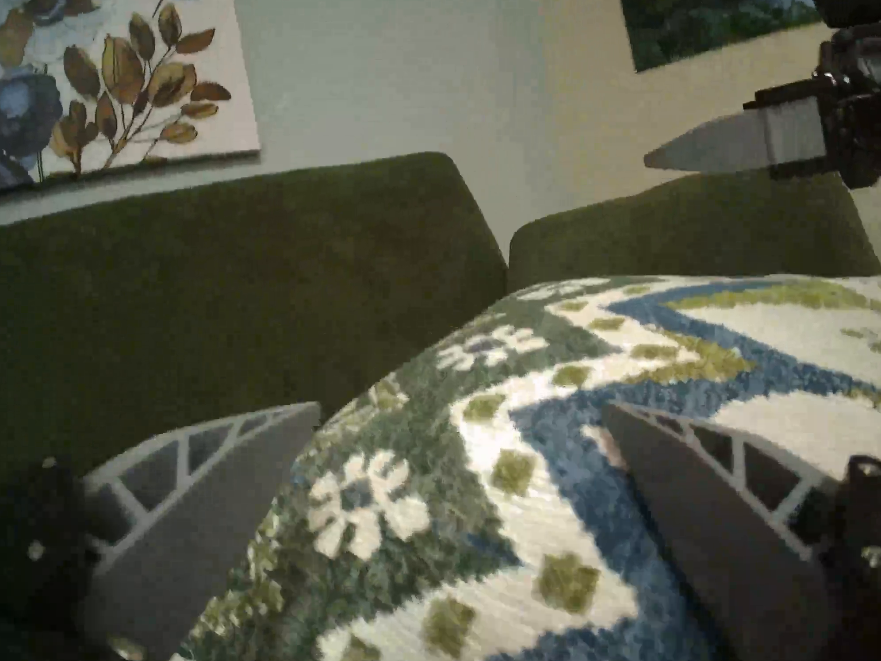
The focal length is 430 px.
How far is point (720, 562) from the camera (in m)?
0.065
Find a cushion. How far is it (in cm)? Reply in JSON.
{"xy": [709, 223], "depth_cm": 48.8}
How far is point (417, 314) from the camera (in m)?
0.642
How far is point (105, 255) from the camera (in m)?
0.451
